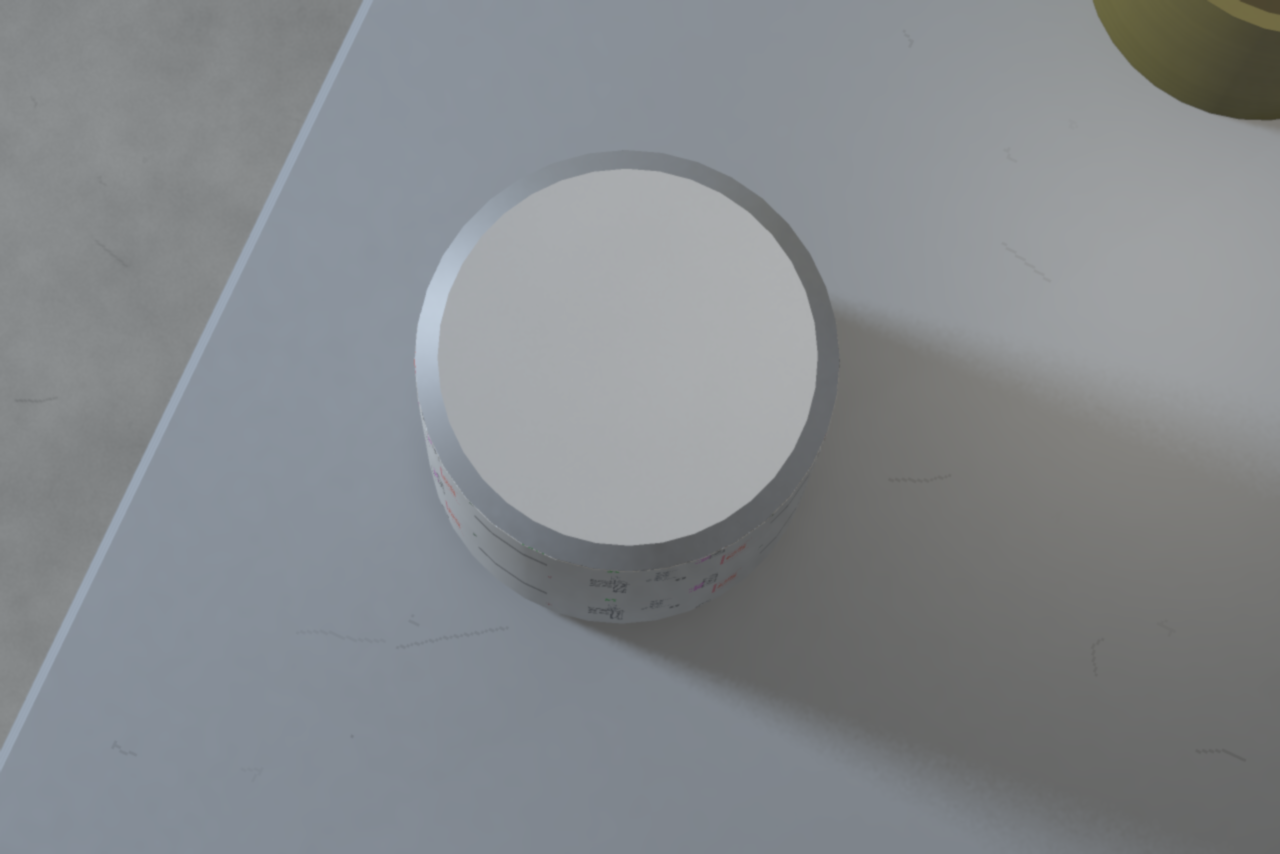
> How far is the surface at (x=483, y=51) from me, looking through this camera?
Roughly 111.1 cm
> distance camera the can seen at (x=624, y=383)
Roughly 99.2 cm
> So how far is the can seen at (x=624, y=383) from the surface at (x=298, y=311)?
Roughly 12.9 cm
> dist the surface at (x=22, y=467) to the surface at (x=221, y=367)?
Roughly 89.0 cm
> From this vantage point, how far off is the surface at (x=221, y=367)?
Roughly 110.2 cm
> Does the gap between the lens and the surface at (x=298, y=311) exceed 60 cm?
Yes
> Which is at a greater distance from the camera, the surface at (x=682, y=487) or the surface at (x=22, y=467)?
The surface at (x=22, y=467)
